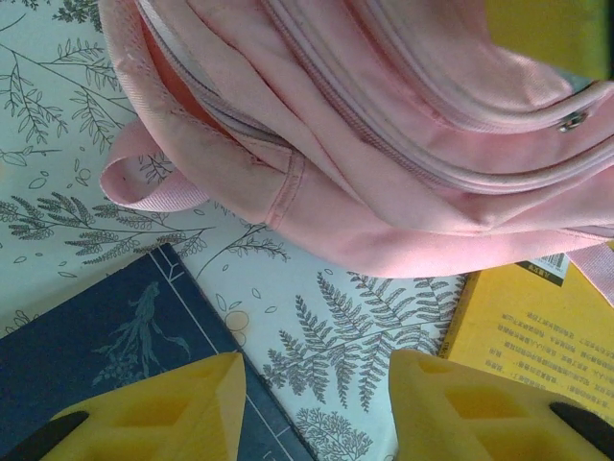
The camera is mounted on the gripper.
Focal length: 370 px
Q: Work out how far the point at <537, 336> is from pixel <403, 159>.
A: ~15.0 centimeters
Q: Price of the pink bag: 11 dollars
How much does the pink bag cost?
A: 11 dollars
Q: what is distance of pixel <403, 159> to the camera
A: The camera is 14.5 centimeters from pixel <403, 159>.
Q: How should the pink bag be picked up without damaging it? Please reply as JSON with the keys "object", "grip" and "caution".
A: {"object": "pink bag", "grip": "take hold of a strap or a thick fold of fabric and lift slowly", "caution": "avoid pulling on the zippers and watch that it does not drag the items beside it"}
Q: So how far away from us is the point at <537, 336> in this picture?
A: 21.7 centimeters or so.
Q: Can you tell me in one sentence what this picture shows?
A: A pink bag with zippers lies on a white surface printed with ferns and leafy sprigs, near a dark blue book and a yellow item with printed text, with yellow gripper fingers at the bottom edge.
